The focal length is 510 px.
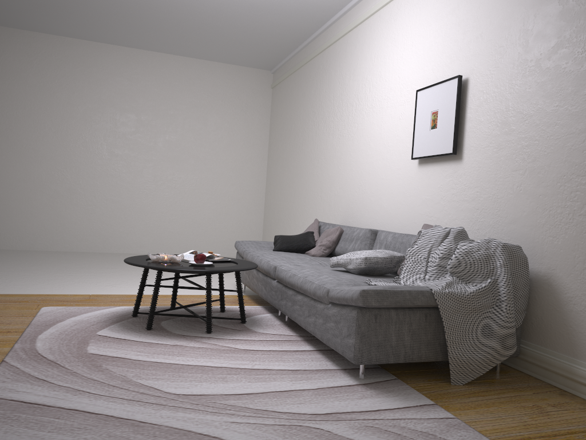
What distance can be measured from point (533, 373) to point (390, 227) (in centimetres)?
196

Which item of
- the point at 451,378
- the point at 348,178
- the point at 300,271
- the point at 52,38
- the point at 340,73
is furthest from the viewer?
the point at 52,38

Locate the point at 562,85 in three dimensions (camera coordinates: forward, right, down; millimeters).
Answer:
(2865, 1410, -762)

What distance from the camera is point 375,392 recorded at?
2465 mm

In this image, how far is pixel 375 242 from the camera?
419 cm

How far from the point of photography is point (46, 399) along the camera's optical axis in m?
2.12

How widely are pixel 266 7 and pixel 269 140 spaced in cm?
296

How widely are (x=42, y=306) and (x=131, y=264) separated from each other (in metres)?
1.08

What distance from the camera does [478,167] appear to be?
3.51 meters

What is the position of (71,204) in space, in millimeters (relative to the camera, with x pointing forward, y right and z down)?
(7713, -3674, -248)

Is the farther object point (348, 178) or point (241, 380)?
point (348, 178)

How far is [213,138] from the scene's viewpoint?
27.6 ft

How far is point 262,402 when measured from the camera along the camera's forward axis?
7.35 feet

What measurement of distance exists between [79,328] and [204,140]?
18.0ft

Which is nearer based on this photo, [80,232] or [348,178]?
[348,178]

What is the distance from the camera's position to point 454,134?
3673 mm

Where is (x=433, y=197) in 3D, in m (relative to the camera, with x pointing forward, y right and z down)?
(4.00, 0.95, -0.18)

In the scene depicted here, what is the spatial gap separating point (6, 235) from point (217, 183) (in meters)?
3.20

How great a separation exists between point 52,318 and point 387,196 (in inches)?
114

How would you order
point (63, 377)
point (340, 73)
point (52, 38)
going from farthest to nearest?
point (52, 38)
point (340, 73)
point (63, 377)

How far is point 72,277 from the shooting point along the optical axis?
5.40 meters

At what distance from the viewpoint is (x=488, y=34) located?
3.49 metres

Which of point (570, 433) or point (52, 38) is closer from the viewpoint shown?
point (570, 433)
